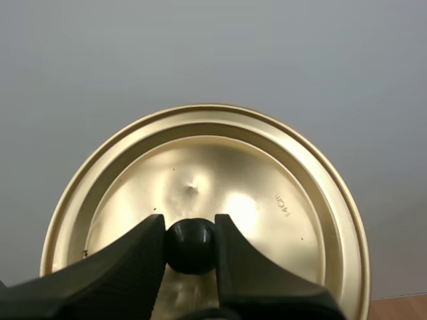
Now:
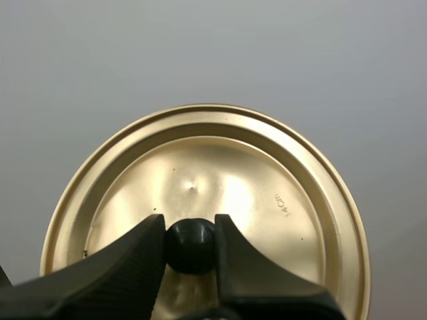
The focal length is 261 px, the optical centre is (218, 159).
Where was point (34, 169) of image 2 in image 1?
out of view
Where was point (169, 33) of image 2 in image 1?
out of view
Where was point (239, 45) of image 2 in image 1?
out of view
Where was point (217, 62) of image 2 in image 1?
out of view
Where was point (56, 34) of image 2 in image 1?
out of view
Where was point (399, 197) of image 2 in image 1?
out of view
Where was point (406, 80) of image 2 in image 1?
out of view
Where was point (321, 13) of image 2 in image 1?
out of view
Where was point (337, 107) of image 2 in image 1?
[384, 37]
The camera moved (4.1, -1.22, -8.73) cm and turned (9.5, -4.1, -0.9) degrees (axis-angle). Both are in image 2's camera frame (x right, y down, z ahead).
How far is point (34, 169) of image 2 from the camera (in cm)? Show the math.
Match in image 1: out of view, so can't triangulate
Depth ≈ 41.6 cm
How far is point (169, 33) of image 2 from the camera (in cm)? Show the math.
Match in image 1: out of view, so can't triangulate
Depth ≈ 37.9 cm
